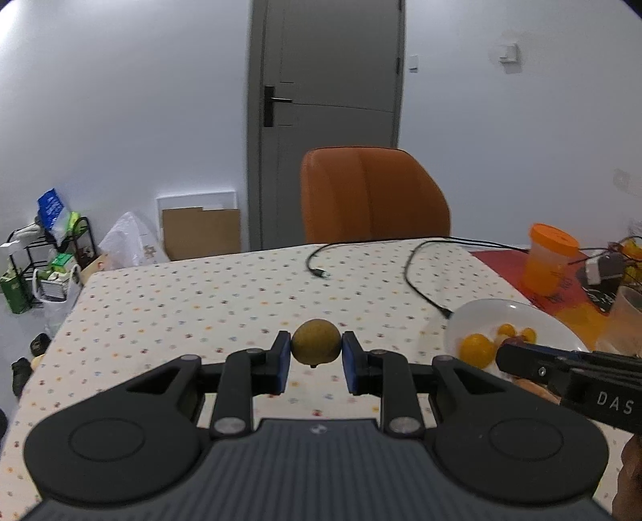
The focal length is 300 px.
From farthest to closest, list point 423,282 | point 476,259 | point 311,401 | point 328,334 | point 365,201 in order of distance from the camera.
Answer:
point 365,201, point 476,259, point 423,282, point 311,401, point 328,334

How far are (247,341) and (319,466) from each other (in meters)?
0.28

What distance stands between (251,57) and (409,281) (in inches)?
57.87

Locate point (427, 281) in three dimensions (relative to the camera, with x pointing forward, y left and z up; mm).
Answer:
(443, -168, -20)

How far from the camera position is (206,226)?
155.9 cm

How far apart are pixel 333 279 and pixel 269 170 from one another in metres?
1.30

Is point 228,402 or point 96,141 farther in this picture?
point 96,141

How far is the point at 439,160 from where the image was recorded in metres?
1.34

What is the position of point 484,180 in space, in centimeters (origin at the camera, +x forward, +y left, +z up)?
(107.2, -69.0, 36.4)

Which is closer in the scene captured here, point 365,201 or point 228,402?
point 228,402

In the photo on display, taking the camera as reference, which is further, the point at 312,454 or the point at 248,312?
the point at 248,312

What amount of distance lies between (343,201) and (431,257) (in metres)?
0.23

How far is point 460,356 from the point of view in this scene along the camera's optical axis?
0.28 metres

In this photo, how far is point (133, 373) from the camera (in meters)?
0.25

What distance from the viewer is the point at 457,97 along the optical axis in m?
1.10

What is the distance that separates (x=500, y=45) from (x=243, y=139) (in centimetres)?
133.3

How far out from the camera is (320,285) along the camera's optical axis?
423mm

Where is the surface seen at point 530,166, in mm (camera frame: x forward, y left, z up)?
(819, -751, 361)

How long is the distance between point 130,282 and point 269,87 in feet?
4.49

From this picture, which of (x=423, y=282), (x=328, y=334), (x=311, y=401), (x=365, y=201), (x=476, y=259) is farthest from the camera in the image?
(x=365, y=201)

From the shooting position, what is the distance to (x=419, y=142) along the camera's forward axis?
147.9 cm

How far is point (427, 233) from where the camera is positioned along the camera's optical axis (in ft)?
2.56

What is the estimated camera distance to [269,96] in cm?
138.3
